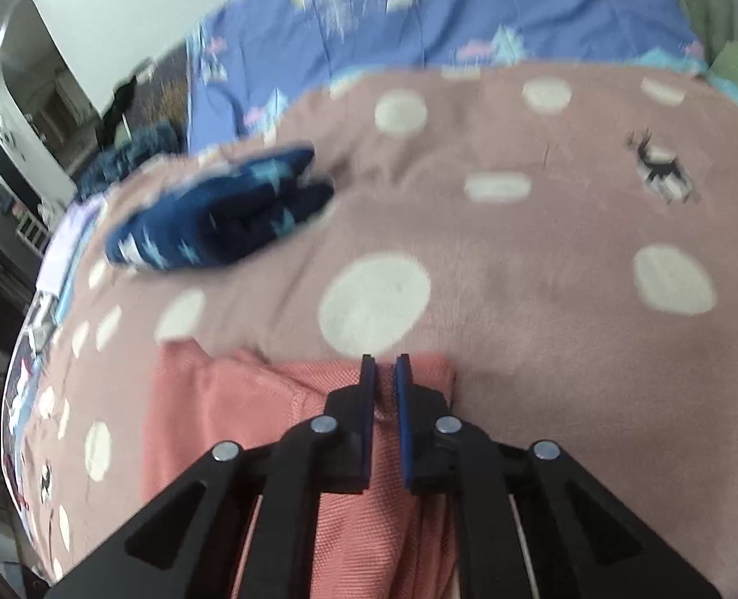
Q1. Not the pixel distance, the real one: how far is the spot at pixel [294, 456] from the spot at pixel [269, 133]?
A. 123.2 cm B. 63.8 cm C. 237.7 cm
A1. B

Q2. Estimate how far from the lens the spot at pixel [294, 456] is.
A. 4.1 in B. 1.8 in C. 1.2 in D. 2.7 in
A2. D

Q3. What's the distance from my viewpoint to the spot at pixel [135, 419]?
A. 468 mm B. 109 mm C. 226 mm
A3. C

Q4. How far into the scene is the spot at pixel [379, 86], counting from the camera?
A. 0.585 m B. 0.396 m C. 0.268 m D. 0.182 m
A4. B

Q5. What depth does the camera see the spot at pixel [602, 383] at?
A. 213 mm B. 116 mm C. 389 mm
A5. B

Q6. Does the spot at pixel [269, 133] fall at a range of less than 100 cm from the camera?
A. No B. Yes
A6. B

